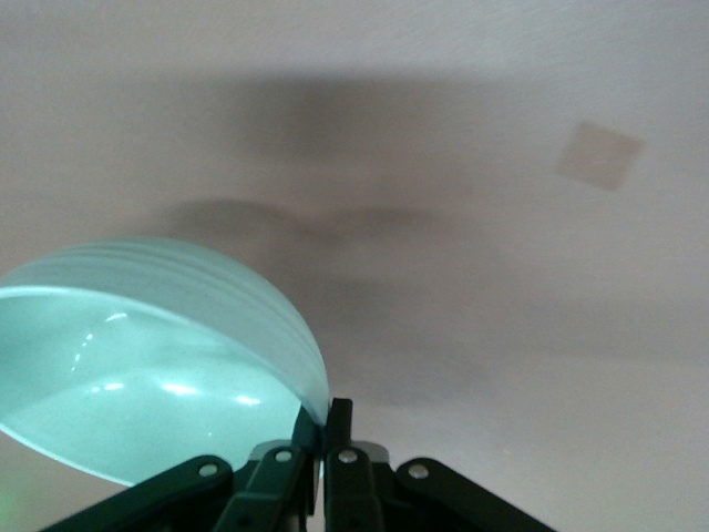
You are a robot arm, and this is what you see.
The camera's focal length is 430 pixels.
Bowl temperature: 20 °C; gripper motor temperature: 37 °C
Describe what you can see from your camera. A pale teal bowl is at the left, with its rim at the tips of my black gripper fingers. Behind it is a plain, pale surface with soft shadows across it and a small tan square patch towards the upper right.
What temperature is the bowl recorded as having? The bowl's recorded temperature is 20 °C.
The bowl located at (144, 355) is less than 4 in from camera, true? No
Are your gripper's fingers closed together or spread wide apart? My gripper's fingers are nearly closed together.
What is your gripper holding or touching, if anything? The rim of a pale teal bowl
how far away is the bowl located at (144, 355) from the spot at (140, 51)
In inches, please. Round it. 5 in
